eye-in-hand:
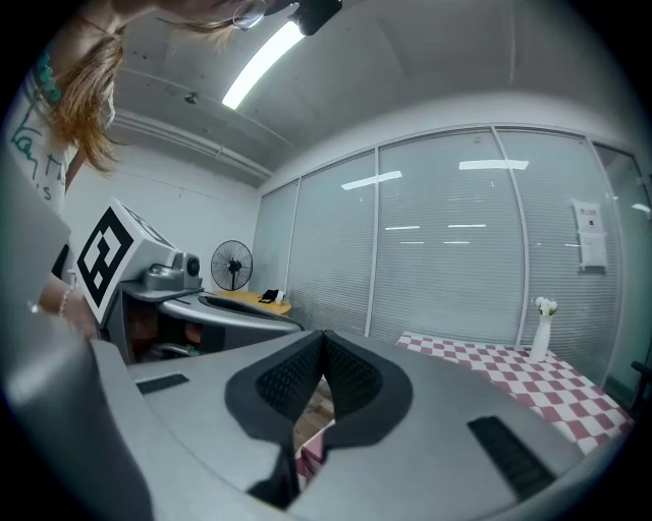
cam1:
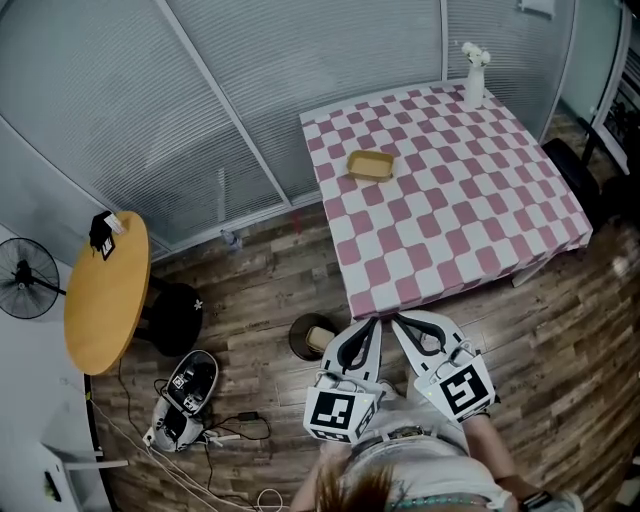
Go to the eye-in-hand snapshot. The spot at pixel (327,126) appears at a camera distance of 177.4 cm.
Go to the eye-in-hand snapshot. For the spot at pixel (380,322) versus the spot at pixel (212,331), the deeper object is the spot at pixel (380,322).
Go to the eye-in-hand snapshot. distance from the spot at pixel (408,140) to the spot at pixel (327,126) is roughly 126.2 cm
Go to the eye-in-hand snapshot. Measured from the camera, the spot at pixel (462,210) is 82.1 cm away.
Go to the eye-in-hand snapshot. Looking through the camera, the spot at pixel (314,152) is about 186.6 cm away.
